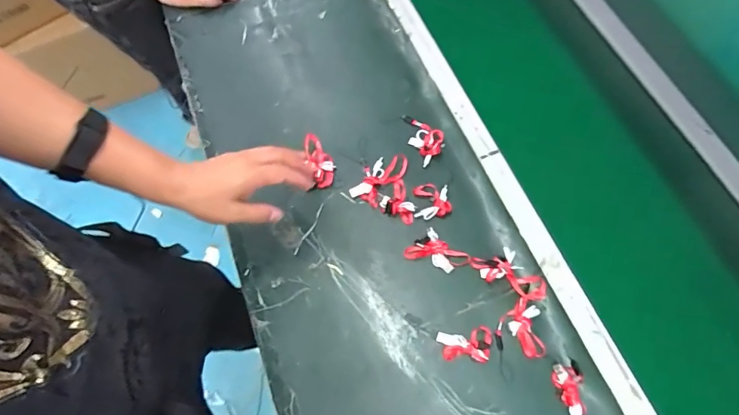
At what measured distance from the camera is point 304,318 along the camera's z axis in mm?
655

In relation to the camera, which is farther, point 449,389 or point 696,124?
point 696,124

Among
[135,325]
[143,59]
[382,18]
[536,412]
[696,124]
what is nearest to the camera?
[135,325]

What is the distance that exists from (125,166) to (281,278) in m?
0.264

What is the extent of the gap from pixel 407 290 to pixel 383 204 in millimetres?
138

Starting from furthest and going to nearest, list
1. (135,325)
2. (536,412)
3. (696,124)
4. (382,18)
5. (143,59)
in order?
(143,59)
(382,18)
(696,124)
(536,412)
(135,325)

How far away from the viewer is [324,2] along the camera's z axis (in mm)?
884

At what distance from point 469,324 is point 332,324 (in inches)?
7.62

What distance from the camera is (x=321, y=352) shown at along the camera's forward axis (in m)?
0.634

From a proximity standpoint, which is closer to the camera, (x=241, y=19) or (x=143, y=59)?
(x=241, y=19)

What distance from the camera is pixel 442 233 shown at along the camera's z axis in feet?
2.294

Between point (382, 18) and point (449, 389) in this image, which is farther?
point (382, 18)

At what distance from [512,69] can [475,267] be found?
0.682 m

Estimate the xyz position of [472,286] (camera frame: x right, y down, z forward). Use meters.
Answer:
(0.154, 0.115, 0.643)

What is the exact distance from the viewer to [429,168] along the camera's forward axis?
71.9 cm

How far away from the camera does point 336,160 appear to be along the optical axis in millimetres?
731

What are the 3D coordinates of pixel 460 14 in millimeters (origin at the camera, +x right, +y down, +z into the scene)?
(268, -565, 1251)

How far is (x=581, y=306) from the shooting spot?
61.3cm

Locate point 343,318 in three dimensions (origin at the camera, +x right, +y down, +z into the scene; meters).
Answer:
(-0.032, 0.156, 0.648)

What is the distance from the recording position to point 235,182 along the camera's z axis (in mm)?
540

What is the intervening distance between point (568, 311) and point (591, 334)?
4.2cm

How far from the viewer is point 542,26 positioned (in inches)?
38.96

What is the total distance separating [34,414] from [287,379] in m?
0.341
